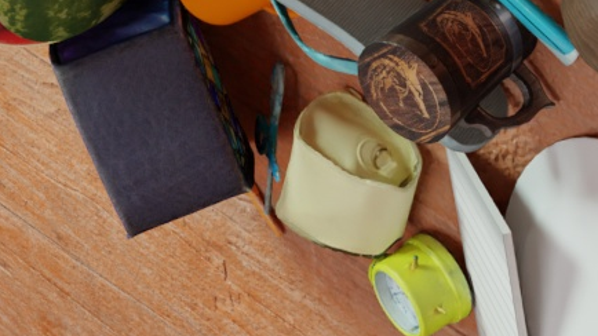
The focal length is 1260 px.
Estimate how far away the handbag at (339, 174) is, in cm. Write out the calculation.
Edge pixels: (359, 97), (323, 246)
True size across the line of sight ≈ 13.0 cm
Size in the image = sqrt((359 - 323)^2 + (246 - 97)^2) = 153 px
Distance from the camera = focal length * true size / size in the image = 1260 * 13.0 / 153 = 107.1 cm
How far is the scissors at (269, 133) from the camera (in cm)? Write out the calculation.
Edge pixels: (277, 62), (267, 215)
True size across the line of sight ≈ 13.8 cm
Size in the image = sqrt((277 - 267)^2 + (215 - 62)^2) = 153 px
Distance from the camera = focal length * true size / size in the image = 1260 * 13.8 / 153 = 113.6 cm
